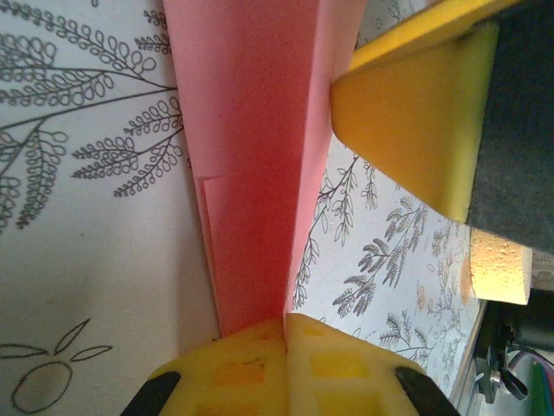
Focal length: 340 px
Which one is deeper in the image, pixel (299, 175) or pixel (48, 17)?
(A) pixel (299, 175) (B) pixel (48, 17)
A
Can you tell how far pixel (93, 255) is from the camera?
(A) 3 centimetres (B) 6 centimetres (C) 4 centimetres
B
In the actual world, pixel (81, 257) is how far from pixel (489, 205)?
(A) 36 centimetres (B) 77 centimetres (C) 16 centimetres (D) 8 centimetres
D
Is the separation between pixel (95, 73) and the camera under 9 centimetres?
(A) Yes (B) No
A
How far away from the viewer does pixel (81, 257) sit?
(A) 3 centimetres (B) 6 centimetres
B
